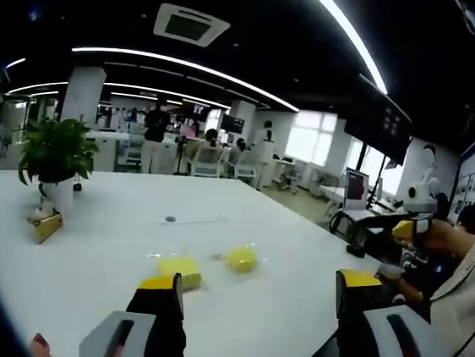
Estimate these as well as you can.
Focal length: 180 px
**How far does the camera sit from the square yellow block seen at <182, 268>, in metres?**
about 0.348 metres

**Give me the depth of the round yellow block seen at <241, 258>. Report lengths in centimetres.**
about 45.7 centimetres

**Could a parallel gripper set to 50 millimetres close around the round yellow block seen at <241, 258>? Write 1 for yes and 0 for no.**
0

